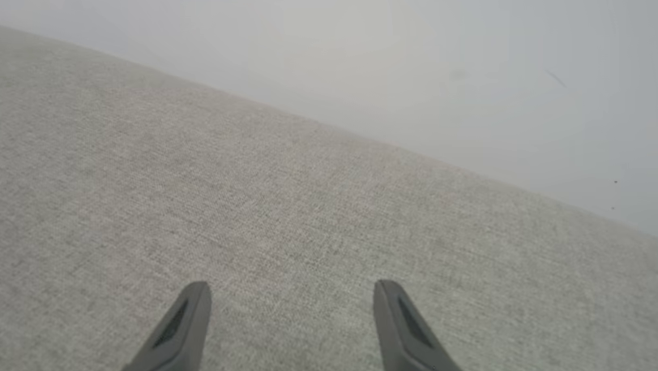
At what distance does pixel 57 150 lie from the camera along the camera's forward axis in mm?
179

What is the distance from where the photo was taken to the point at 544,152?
1.131 feet

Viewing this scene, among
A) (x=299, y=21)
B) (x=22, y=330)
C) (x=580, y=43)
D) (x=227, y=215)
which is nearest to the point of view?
(x=22, y=330)

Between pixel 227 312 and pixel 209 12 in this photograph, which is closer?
pixel 227 312

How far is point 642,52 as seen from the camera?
29.1 centimetres

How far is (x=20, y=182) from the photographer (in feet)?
0.514

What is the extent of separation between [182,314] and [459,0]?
307 millimetres

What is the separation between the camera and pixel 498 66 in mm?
326

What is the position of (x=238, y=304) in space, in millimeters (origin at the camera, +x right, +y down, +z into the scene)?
(-30, 40, 130)

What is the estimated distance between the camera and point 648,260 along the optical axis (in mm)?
211

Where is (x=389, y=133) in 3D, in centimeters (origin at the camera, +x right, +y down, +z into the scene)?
(5.5, -4.7, 38.5)

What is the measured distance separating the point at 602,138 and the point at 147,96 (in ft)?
1.081

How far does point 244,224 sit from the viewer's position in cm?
16.3

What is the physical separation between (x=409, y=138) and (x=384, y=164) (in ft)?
0.517

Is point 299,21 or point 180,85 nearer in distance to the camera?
point 180,85

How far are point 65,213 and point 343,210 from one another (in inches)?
4.61

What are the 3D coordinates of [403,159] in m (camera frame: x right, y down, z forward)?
(0.043, -0.015, 0.241)

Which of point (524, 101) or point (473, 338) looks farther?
point (524, 101)

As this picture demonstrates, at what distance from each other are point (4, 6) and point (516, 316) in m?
0.650

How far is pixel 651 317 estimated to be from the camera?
0.570 ft

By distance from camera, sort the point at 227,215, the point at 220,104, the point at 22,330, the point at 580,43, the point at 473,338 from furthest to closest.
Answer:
1. the point at 580,43
2. the point at 220,104
3. the point at 227,215
4. the point at 473,338
5. the point at 22,330

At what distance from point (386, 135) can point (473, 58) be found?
9.6cm

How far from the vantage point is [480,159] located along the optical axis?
14.43 inches
